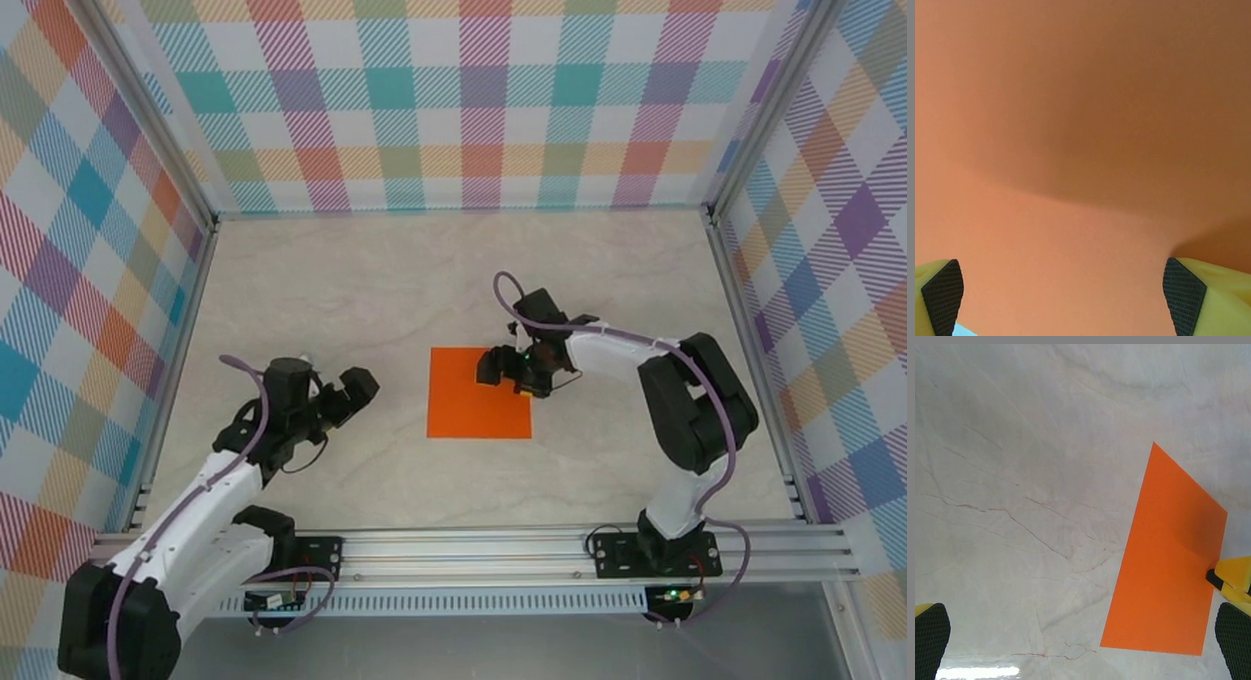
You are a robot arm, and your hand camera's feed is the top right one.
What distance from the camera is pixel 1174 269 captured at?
3.42 inches

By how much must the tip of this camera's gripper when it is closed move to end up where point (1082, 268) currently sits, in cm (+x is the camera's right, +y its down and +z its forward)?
(0.6, 0.6, 2.1)

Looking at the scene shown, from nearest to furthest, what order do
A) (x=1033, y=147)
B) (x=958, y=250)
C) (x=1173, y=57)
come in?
(x=1173, y=57)
(x=1033, y=147)
(x=958, y=250)

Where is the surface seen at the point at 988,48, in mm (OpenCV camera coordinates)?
(-35, -44, 98)

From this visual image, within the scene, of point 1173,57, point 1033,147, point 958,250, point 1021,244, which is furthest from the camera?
point 958,250

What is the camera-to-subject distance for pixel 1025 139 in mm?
104

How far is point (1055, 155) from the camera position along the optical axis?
0.100 meters

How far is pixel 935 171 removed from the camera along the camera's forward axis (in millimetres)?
135

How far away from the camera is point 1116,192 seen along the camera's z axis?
95 millimetres

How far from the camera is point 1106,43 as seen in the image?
0.266ft

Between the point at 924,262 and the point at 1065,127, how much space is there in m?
0.145

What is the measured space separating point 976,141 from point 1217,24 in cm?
9.4

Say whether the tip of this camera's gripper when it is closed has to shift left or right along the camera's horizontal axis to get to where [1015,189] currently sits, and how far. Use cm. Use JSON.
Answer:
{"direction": "left", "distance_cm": 2.2}

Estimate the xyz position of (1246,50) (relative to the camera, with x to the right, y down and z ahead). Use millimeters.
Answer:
(39, -28, 69)

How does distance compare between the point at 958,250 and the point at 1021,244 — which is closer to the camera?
the point at 1021,244

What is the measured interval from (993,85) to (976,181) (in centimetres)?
4.6

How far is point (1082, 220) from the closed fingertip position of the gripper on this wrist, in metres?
0.021

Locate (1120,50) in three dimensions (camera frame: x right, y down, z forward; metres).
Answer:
(0.011, -0.034, 0.080)

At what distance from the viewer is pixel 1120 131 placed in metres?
0.087

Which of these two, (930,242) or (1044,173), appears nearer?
(1044,173)

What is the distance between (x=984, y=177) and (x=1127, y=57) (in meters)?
0.079

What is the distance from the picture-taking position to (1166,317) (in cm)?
10.2

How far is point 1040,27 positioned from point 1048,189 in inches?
2.24

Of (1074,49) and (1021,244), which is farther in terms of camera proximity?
(1021,244)

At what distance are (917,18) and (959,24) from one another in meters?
0.025

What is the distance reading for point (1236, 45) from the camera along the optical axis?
0.069m

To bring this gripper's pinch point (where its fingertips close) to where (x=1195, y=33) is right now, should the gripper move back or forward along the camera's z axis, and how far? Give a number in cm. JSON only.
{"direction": "back", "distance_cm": 2.1}
